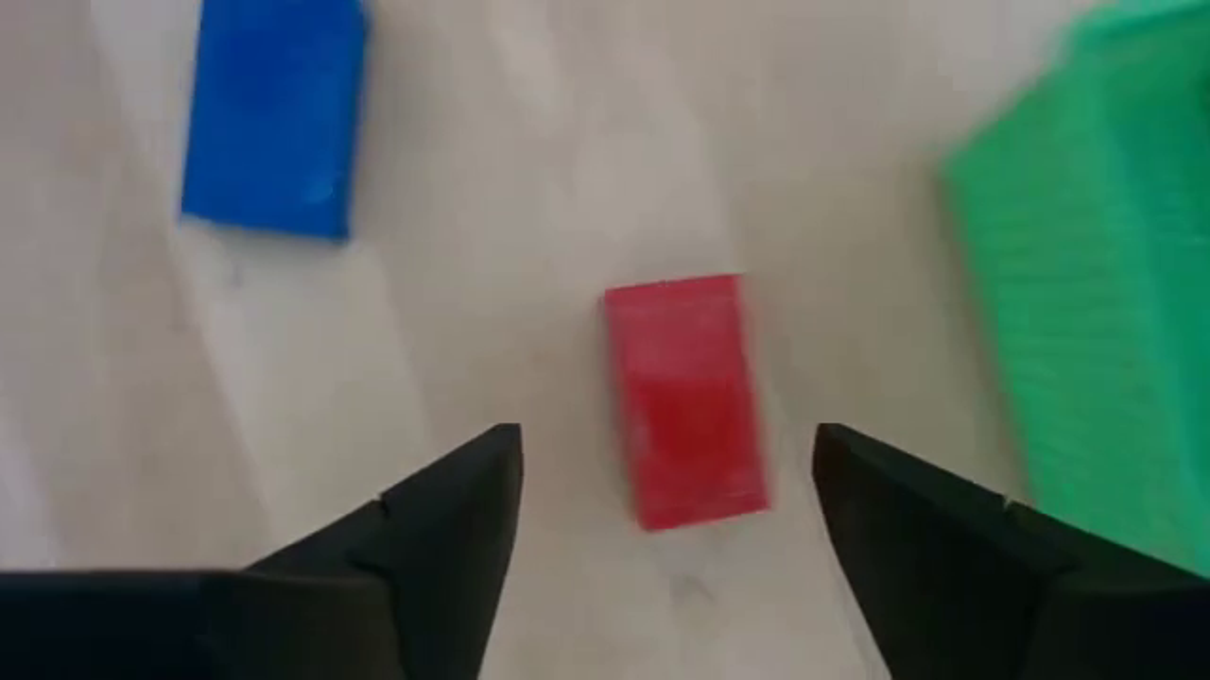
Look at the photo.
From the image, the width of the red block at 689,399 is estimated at 3 centimetres.
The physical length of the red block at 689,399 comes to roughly 6 centimetres.
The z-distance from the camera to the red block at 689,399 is 15 centimetres.
